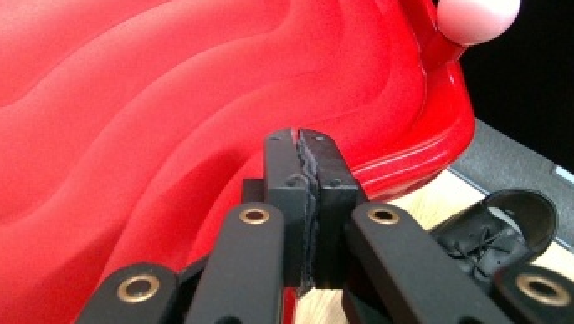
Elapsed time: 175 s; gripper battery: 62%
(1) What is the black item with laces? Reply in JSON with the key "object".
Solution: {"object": "shoe"}
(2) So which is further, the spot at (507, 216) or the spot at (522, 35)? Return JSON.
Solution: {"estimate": "spot at (522, 35)"}
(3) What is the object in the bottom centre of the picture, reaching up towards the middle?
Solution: It is a black robot gripper with its two jaws close together.
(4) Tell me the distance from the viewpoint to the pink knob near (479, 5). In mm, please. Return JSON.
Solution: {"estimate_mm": 147}
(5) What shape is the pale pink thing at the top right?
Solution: Round, like a ball
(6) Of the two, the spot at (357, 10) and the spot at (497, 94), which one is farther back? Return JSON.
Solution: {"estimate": "spot at (497, 94)"}
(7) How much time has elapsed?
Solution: The elapsed time is 175 seconds.
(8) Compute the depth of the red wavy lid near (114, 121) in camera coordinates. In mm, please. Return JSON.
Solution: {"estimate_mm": 91}
